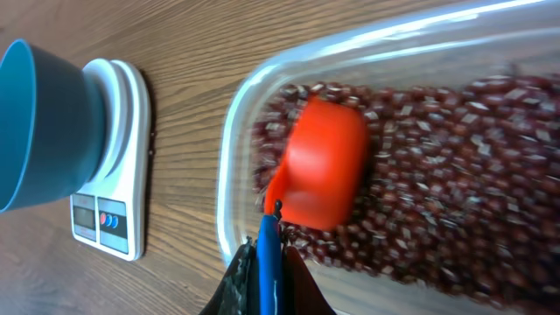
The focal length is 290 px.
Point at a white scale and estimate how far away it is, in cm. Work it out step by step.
Pixel: (108, 202)
Edges: (105, 251), (117, 60)
Size in pixels = √((117 - 105)² + (251 - 60)²) = 191 px
Real size ≈ 21.3 cm
Depth = focal length · real size / size in pixels = 290 · 21.3 / 191 = 32.3 cm
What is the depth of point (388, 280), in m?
0.16
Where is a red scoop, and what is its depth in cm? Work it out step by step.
Pixel: (313, 183)
Edges: (285, 154), (360, 178)
Size in pixels = √((360 - 285)² + (178 - 154)²) = 79 px
Real size ≈ 3.7 cm
Depth = focal length · real size / size in pixels = 290 · 3.7 / 79 = 13.6 cm
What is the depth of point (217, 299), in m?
0.06
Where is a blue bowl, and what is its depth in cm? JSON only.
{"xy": [51, 103], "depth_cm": 23.3}
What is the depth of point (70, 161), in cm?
25.5
